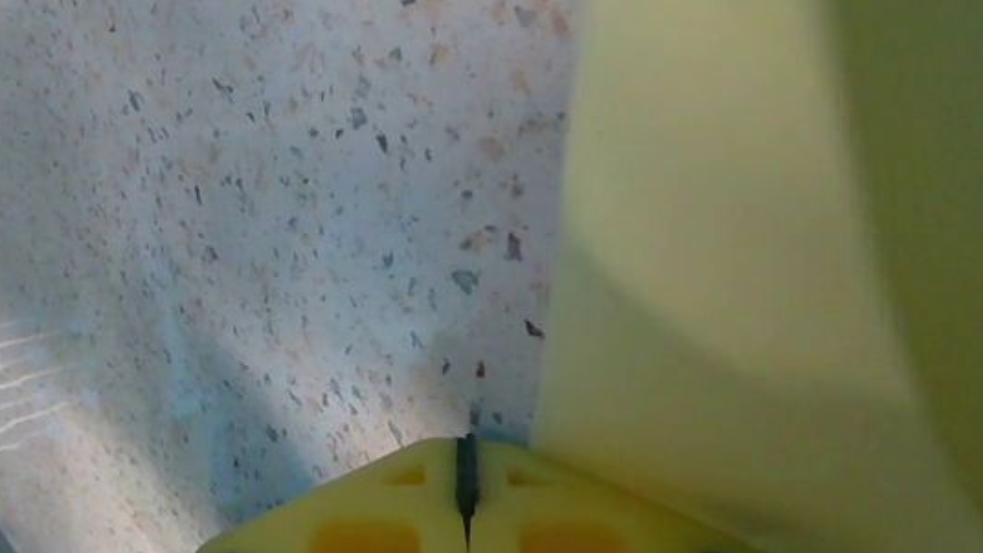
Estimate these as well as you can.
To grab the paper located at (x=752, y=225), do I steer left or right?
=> Should be right.
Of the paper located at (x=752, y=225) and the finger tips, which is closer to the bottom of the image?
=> The finger tips are nearer the bottom of the image than the paper located at (x=752, y=225).
